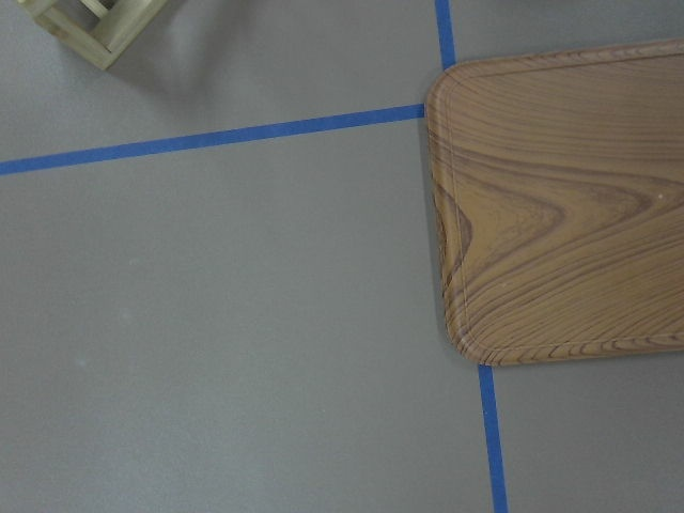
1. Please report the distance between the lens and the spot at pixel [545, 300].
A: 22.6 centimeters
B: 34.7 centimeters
B
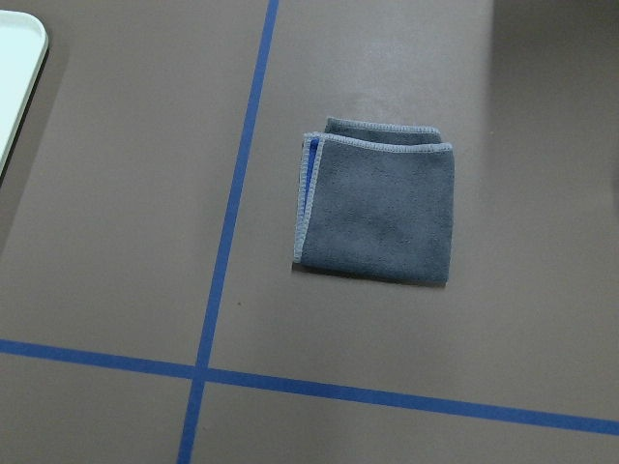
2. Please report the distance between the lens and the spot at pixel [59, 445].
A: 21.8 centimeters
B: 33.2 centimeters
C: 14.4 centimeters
B
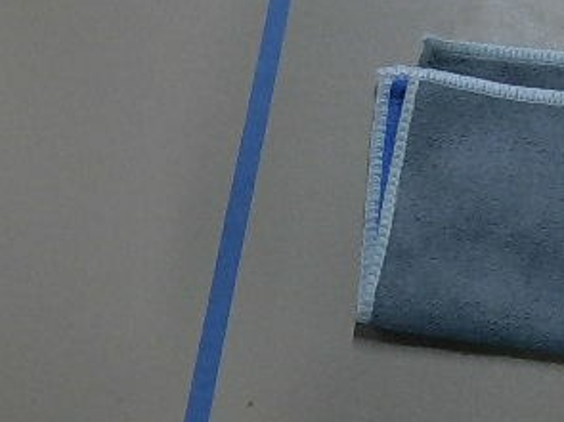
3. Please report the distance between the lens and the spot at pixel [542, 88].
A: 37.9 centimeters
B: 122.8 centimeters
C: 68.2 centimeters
A
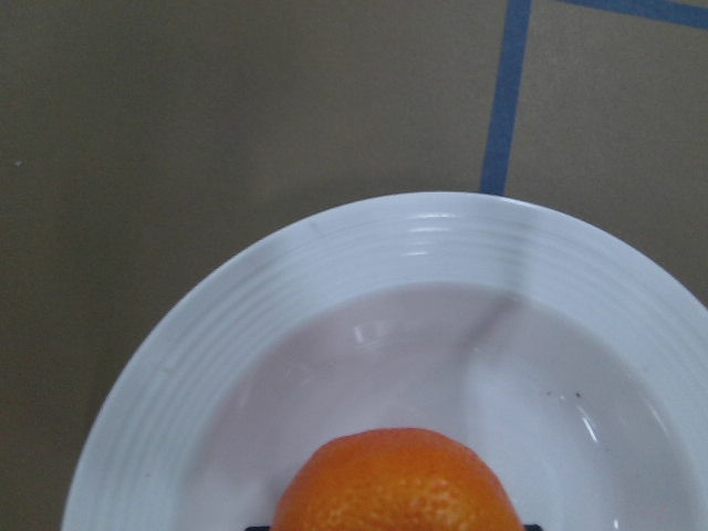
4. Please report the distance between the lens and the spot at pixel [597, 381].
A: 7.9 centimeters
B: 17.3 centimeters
B
